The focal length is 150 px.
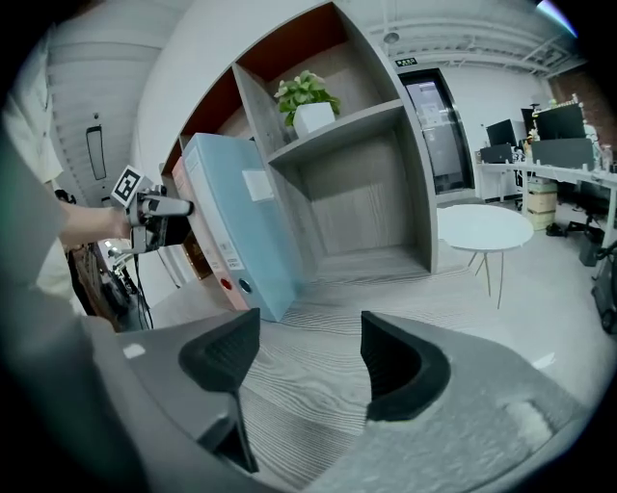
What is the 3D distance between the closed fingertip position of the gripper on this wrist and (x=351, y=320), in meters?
0.127

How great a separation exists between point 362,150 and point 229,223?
0.313 m

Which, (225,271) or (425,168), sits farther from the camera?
(225,271)

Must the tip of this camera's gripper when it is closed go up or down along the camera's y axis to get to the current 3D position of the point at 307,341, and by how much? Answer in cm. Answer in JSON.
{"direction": "down", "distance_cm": 8.6}

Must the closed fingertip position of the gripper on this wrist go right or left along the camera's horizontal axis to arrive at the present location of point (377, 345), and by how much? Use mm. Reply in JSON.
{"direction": "right", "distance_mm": 45}

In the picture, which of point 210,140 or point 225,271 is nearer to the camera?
point 210,140

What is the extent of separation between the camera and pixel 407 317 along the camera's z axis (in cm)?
16.1

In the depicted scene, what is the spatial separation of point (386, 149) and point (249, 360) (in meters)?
0.396

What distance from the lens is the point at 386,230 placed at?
1.112 feet

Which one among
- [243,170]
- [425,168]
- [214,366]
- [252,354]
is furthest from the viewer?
[243,170]

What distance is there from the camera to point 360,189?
0.326 meters

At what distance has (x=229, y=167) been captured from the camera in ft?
0.628

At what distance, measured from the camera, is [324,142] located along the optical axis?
0.240 metres

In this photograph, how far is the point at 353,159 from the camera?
303 mm

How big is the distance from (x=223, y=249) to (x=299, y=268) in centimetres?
15.9

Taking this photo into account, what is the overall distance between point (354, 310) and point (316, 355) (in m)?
0.088

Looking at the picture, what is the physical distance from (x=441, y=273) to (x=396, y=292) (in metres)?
0.091

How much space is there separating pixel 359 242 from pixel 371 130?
10.46 inches

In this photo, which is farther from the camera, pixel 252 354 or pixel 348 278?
pixel 348 278

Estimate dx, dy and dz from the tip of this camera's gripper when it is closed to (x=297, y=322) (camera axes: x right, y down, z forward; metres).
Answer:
(-0.011, 0.077, 0.115)

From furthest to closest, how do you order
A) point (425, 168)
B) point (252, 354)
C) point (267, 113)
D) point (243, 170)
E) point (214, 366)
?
1. point (267, 113)
2. point (243, 170)
3. point (425, 168)
4. point (252, 354)
5. point (214, 366)

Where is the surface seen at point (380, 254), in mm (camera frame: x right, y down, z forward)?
(174, 28, 329)

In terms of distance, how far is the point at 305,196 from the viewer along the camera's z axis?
1.184ft

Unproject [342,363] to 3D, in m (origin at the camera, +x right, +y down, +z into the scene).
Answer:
(0.040, 0.140, 0.138)

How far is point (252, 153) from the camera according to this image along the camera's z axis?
0.772ft

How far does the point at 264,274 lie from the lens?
22.6cm

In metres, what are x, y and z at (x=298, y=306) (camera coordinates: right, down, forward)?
(-0.018, 0.118, 0.255)
